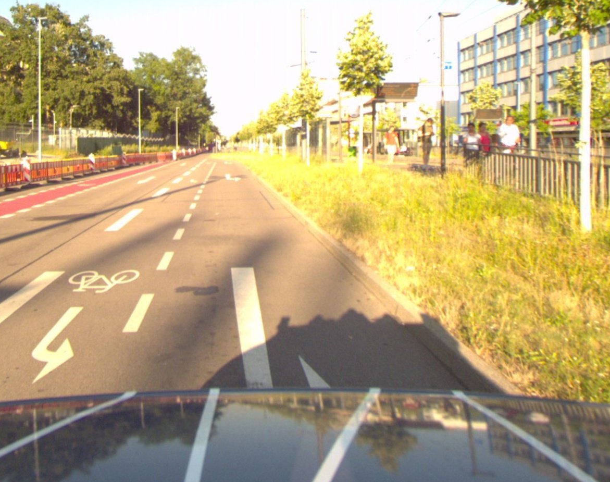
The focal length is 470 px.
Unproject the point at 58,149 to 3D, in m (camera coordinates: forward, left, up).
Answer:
(43.32, 24.84, 8.79)

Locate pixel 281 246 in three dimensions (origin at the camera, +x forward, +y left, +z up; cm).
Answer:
(793, 46, -7)

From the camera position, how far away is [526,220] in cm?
839

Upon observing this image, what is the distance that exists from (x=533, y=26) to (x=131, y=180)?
20.2 metres

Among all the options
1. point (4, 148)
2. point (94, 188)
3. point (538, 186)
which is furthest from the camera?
point (4, 148)

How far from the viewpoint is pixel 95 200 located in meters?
14.4

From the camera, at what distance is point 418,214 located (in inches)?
372

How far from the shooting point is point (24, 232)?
360 inches

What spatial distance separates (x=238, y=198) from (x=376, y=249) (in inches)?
319

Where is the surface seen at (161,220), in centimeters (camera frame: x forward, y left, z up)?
(1044, 328, 44)

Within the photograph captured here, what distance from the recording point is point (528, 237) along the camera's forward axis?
7419 mm

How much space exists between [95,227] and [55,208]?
4.38 m

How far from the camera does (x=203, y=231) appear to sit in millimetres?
9253

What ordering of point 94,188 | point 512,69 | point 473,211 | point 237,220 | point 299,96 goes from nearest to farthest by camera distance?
point 473,211, point 237,220, point 94,188, point 299,96, point 512,69

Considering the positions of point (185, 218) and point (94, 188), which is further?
point (94, 188)

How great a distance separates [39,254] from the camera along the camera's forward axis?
7.22 meters

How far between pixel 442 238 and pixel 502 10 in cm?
330

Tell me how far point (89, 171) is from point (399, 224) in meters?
25.5

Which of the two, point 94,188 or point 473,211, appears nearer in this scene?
point 473,211

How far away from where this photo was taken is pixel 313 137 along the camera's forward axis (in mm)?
31442

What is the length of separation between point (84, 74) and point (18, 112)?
12.7 metres

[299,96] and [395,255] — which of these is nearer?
[395,255]

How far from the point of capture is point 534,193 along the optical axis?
973 centimetres
